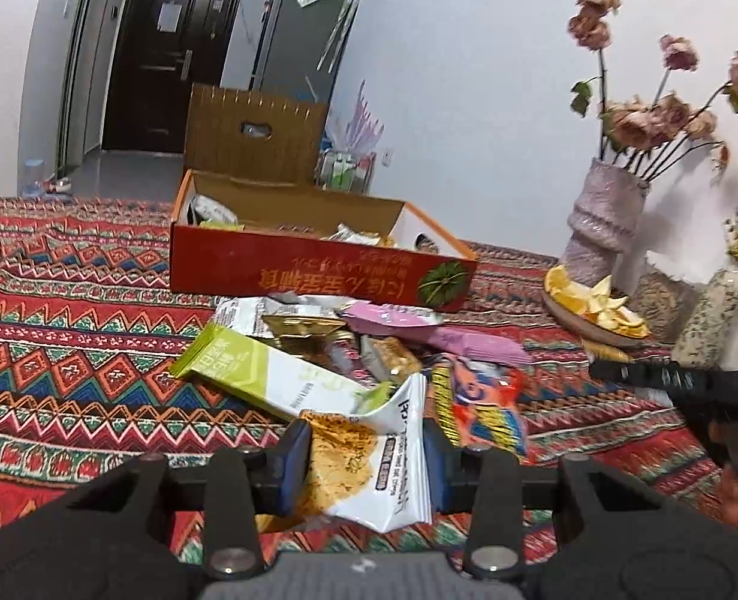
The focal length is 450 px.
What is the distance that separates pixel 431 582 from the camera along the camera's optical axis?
53mm

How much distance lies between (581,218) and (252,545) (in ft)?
2.653

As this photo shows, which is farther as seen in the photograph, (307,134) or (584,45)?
(307,134)

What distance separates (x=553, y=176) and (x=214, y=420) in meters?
1.017

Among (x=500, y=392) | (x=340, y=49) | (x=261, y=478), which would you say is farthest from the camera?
(x=340, y=49)

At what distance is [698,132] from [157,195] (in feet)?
10.414

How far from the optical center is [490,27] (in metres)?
1.255

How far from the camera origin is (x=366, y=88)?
2.244m

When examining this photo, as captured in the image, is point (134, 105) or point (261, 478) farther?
point (134, 105)

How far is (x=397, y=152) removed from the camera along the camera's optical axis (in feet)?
6.067

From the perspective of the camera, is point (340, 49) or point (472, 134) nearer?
point (472, 134)

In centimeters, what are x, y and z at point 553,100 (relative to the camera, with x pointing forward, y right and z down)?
(101.8, 47.8, -52.4)

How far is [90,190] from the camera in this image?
2723 millimetres

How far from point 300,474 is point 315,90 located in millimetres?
3073

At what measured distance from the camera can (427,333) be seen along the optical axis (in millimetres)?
350

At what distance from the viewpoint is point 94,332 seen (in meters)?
0.309

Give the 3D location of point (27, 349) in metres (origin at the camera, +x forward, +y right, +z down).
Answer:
(0.263, -0.256, 0.034)

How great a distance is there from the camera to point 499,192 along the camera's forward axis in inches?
48.37

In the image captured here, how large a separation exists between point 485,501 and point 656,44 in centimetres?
103.3

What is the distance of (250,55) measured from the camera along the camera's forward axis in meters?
3.948

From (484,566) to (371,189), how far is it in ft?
6.917

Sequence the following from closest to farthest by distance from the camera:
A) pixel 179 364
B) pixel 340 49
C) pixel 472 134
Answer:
pixel 179 364
pixel 472 134
pixel 340 49

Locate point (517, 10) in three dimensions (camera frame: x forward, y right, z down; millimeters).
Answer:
(1120, 457, -898)
